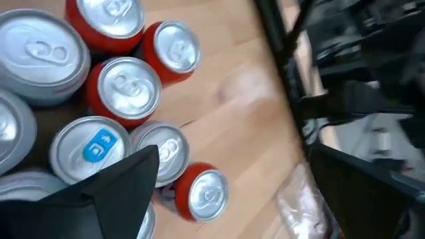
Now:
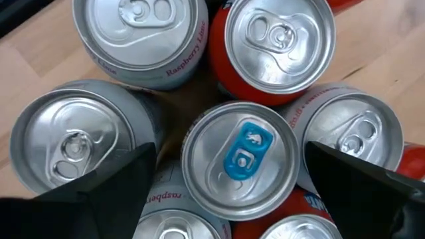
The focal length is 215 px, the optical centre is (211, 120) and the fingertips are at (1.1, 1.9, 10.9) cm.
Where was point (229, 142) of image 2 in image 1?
[89, 138]
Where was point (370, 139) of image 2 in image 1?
[174, 151]
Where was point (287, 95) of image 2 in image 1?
[130, 119]
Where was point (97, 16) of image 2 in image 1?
[5, 42]
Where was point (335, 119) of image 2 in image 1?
[158, 137]
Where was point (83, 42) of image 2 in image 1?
out of view
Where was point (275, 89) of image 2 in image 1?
[124, 115]
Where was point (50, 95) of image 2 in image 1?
out of view
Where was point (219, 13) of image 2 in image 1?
[96, 67]
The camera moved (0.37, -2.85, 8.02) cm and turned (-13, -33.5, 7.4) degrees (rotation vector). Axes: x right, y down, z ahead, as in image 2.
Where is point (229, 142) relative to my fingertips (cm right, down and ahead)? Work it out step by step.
Same point in image 1: (89, 138)
Lens distortion: small
With the camera's turn undone = (89, 138) rotated by (13, 33.5, -7.4) degrees = (226, 95)
Shift in y = 95 - 142 = -47 px
Pixels from centre = 95 - 120 = -25 px
Depth = (focal length · move down - pixels from centre · move ahead) / shift = (215 · (-2.85) - (-25) · 8.02) / (-47) = (-612.75 - (-200.5)) / (-47) = -412.25 / (-47) = 8.8 cm
Right of the camera = (x - centre x) · depth / focal length = (229 - 211) · 8.8 / 215 = 0.7 cm
Down from the camera = (y - centre y) · depth / focal length = (142 - 120) · 8.8 / 215 = 0.9 cm
Offset = (right, down, depth) - fingertips = (0.7, 0.9, 8.8) - (1.1, 1.9, 10.9) = (-0.4, -1.0, -2.1) cm
Would closing now pinch that exact spot? maybe
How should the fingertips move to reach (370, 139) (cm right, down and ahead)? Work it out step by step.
Same point in image 1: (174, 151)
Lens distortion: small
With the camera's turn undone = (174, 151) rotated by (13, 33.5, -7.4) degrees = (307, 97)
Shift in x = 307 - 370 = -63 px
Pixels from centre = 307 - 211 = 96 px
Depth = (focal length · move right - pixels from centre · move ahead) / shift = (215 · 0.37 - 96 · 8.02) / (-63) = (79.55 - 769.92) / (-63) = -690.37 / (-63) = 11.0 cm
Right of the camera = (x - centre x) · depth / focal length = (370 - 211) · 11.0 / 215 = 8.1 cm
Down from the camera = (y - centre y) · depth / focal length = (139 - 120) · 11.0 / 215 = 1.0 cm
Offset = (right, down, depth) - fingertips = (8.1, 1.0, 11.0) - (1.1, 1.9, 10.9) = (7.0, -0.9, 0.1) cm
Would closing now pinch that exact spot? no
